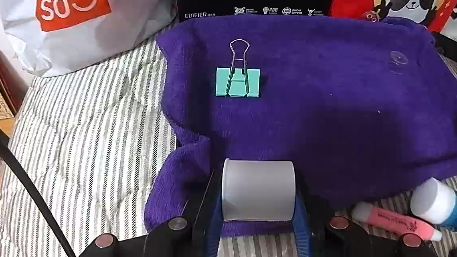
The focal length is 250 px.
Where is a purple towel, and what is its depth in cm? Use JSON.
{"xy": [366, 131], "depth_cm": 22.5}
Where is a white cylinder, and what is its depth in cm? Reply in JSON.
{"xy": [257, 191], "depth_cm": 9.9}
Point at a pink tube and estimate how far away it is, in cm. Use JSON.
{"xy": [397, 223], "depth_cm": 16.0}
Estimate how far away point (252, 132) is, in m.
0.216
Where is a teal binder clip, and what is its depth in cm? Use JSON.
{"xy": [235, 80], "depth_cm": 23.2}
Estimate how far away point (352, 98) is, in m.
0.248
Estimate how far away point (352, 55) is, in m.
0.288
